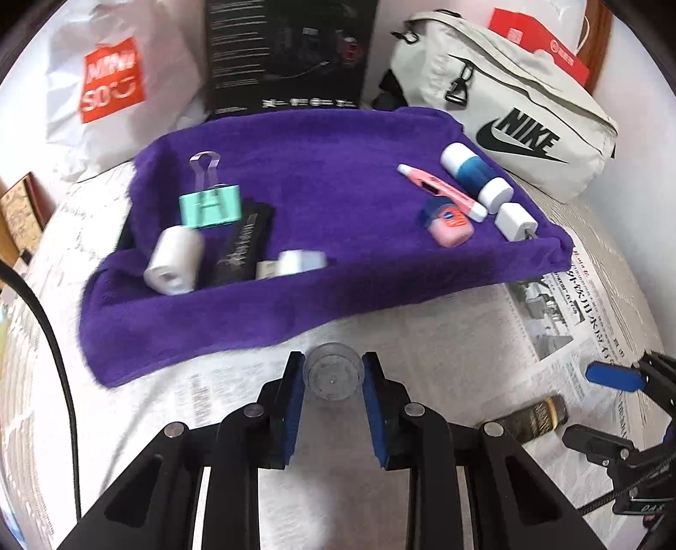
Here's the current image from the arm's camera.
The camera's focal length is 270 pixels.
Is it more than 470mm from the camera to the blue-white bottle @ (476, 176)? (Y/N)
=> N
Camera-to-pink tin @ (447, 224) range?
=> I'd say 173mm.
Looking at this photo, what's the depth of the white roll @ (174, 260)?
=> Somewhere near 124mm.
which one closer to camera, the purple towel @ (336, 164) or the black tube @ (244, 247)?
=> the black tube
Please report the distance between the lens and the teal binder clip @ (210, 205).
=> Roughly 166mm.
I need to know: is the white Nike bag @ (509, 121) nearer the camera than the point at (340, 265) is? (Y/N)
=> N
